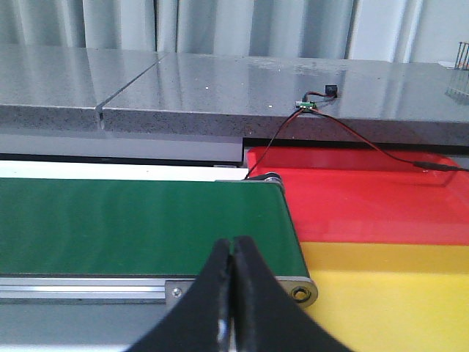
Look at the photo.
Query: Must the end effector translate rightward to align with the yellow tray located at (391, 297)?
Result: yes
Query: Must the end effector translate rightward to align with the red tray located at (347, 194)?
Result: yes
Query: In the gripper's frame of reference, is the yellow tray located at (391, 297) up or down from the jaws' axis, and how much? [cm] Digits only. Use signs: + is down.
Result: +16.7
Query: Compute the distance along the gripper's forward axis from the finger tips to the yellow tray located at (391, 297). [cm] Digits only.
Result: 18.5
Query: What depth does the camera see the red tray located at (347, 194) at? [cm] Digits only.
Result: 52.3
